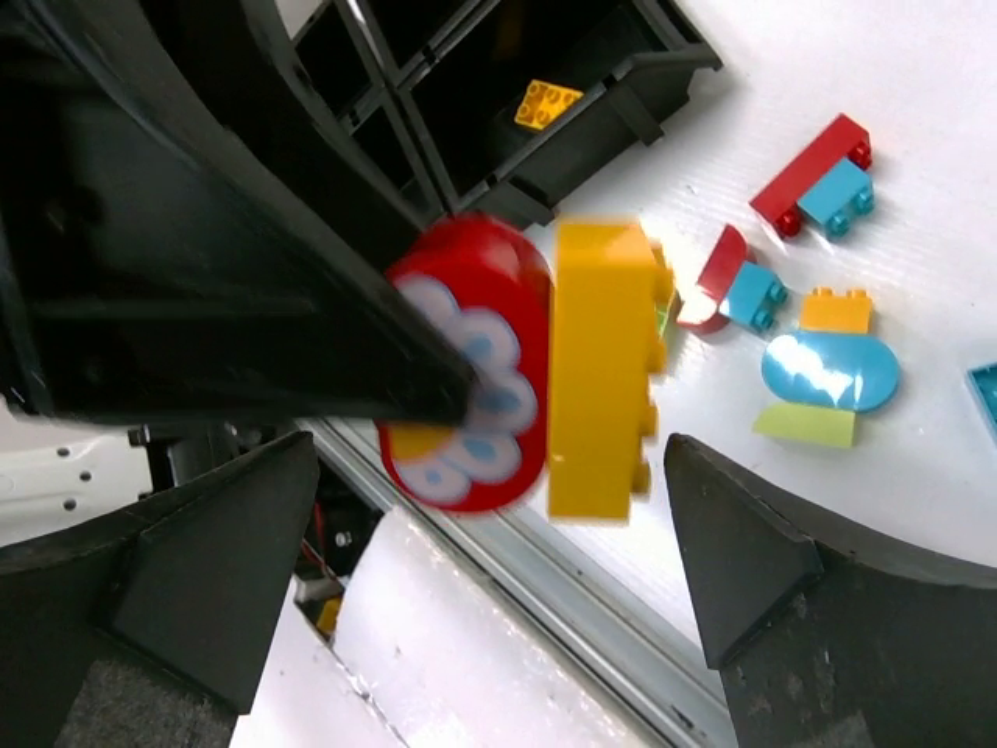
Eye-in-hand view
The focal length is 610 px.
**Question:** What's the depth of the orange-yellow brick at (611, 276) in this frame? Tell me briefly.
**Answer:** 11.5 cm from the camera.

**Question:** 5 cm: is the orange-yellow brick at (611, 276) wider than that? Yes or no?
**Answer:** no

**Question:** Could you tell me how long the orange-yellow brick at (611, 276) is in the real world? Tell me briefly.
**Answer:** Approximately 6.4 cm.

